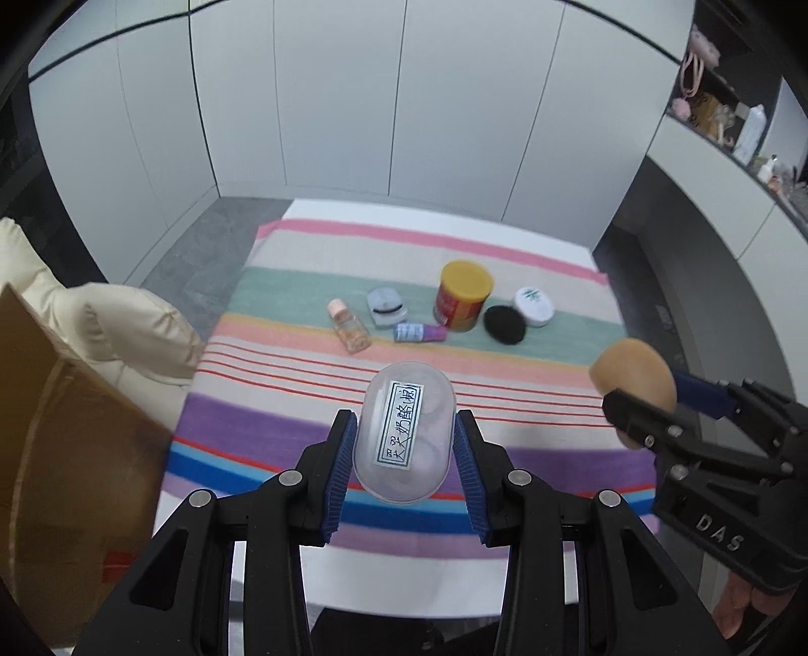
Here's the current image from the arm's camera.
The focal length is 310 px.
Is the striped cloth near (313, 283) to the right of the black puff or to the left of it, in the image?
left
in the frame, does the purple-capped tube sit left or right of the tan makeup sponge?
left
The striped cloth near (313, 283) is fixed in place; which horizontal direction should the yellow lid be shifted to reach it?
left
